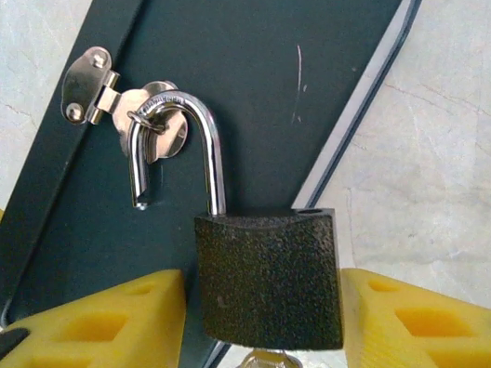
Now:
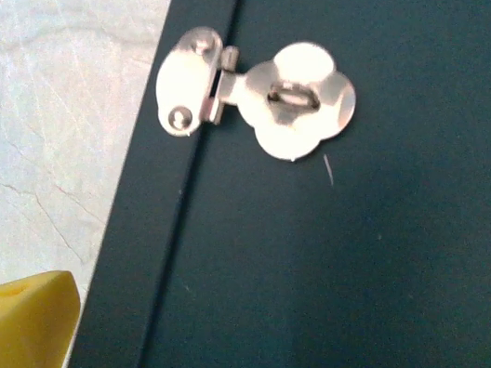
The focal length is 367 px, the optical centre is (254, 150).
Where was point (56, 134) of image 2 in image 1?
[47, 62]
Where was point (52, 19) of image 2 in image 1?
out of view
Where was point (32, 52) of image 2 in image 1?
out of view
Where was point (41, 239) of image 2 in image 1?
hidden
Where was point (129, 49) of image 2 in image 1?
out of view
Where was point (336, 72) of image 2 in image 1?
moved
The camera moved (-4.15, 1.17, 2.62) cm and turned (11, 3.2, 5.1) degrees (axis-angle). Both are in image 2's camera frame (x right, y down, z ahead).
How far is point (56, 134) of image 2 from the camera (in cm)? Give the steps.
In image 1: (47, 62)
Lens distortion: small
With the camera's turn undone = (47, 62) rotated by (-11, -3.2, -5.1) degrees = (20, 152)
Disparity in x = 20 - 56 = -36 px
Pixels from centre = 20 - 254 = -234 px
Depth = (focal length × move right - pixels from centre × move ahead) / disparity = (367 × (-4.15) - (-234) × 2.62) / (-36) = (-1523.05 - (-613.08)) / (-36) = -909.97 / (-36) = 25.3 cm
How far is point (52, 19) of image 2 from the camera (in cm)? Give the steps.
In image 1: out of view, so can't triangulate
Depth ≈ 26.3 cm
